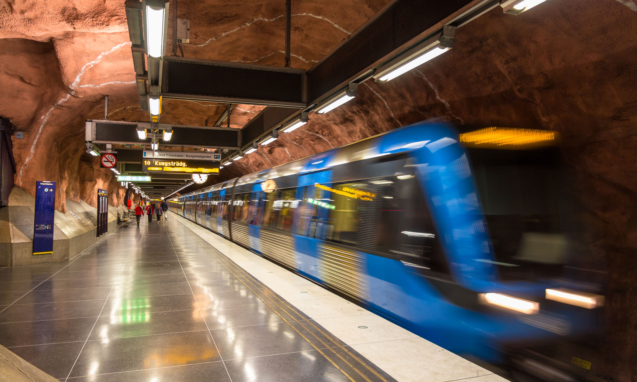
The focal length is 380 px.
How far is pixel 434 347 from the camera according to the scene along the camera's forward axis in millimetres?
3889

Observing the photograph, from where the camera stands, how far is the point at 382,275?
483 cm

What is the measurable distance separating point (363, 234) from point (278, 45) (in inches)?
169

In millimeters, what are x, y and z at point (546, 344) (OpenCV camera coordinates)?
(1995, 1345, 3324)

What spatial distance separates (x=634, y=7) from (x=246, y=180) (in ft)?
37.6

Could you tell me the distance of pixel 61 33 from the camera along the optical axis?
6734mm

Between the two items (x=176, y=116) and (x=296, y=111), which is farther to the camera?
(x=176, y=116)

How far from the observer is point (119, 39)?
6.92 metres

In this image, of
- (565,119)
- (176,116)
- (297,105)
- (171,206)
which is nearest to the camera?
(565,119)

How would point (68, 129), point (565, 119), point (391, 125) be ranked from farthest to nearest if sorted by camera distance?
point (68, 129)
point (391, 125)
point (565, 119)

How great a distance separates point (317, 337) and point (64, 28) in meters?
5.99

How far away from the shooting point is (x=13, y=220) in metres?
9.29

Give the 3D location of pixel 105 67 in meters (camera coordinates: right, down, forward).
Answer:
(-4.49, -2.60, 8.02)

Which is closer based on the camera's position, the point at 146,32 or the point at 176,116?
the point at 146,32

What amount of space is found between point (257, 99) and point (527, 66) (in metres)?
3.92

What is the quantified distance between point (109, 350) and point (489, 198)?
4172 mm

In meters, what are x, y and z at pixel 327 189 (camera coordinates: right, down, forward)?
(0.17, -0.03, 6.75)

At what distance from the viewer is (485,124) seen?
13.4 ft

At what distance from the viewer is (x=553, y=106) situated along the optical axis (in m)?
5.35

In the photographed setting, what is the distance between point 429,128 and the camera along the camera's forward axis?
13.9 feet

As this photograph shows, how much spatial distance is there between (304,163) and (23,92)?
6596 millimetres

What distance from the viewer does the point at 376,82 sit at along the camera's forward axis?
26.7 ft

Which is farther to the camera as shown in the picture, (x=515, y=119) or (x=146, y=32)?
(x=515, y=119)
